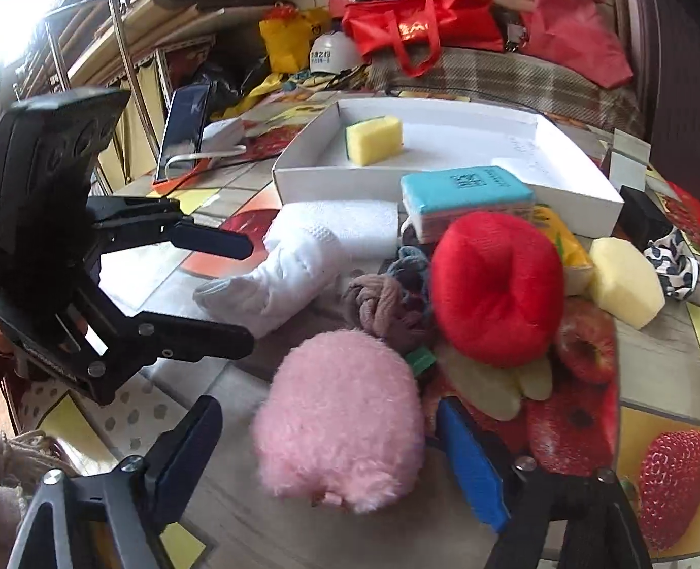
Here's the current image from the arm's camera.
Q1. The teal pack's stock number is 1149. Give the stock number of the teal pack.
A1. 1149

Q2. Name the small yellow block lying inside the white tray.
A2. a sponge

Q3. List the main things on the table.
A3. There is a pink fluffy object, a round red plush object, a white sock, a teal pack, sponges, bundled yarn or cord, a phone and a white box.

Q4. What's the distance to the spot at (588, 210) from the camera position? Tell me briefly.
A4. About 18.6 centimetres.

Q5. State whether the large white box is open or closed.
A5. open

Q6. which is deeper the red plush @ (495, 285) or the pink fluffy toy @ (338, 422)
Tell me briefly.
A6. The farther one is the red plush.

